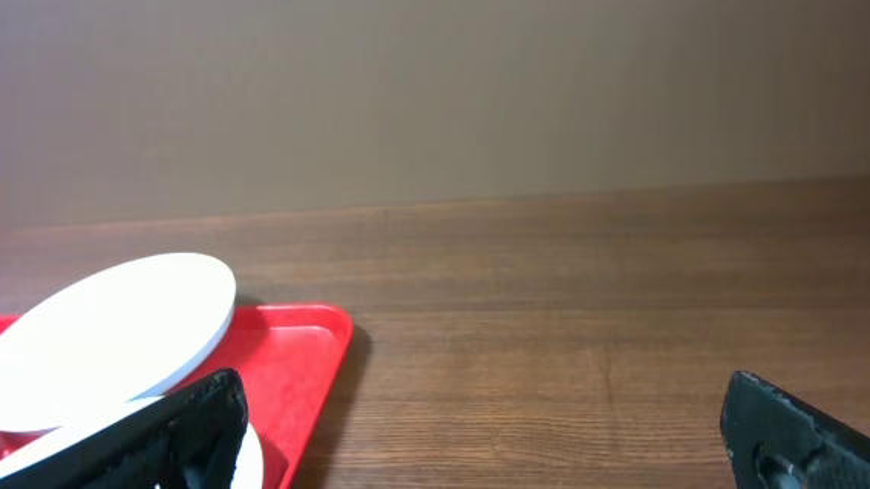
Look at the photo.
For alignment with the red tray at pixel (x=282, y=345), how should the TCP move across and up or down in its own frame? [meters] You'd move 0.162 m to the left and 0.190 m down.
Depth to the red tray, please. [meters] Somewhere near 0.395 m.
